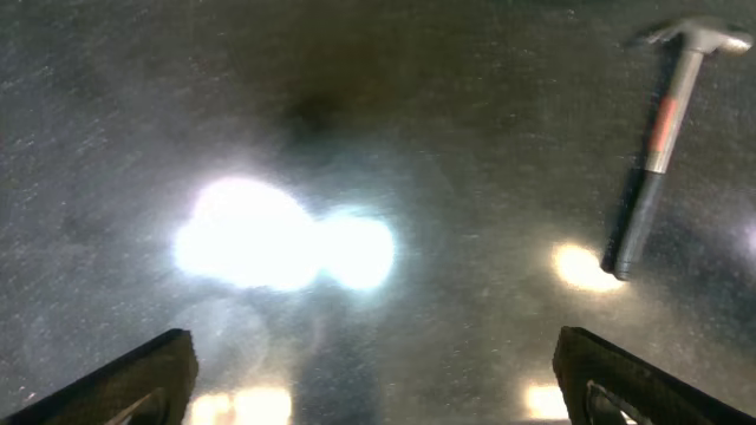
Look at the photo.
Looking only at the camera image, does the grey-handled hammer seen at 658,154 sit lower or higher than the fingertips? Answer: Higher.
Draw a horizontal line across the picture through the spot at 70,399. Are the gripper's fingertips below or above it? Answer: Above.
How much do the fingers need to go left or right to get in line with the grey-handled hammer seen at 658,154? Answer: 19.4 centimeters right.
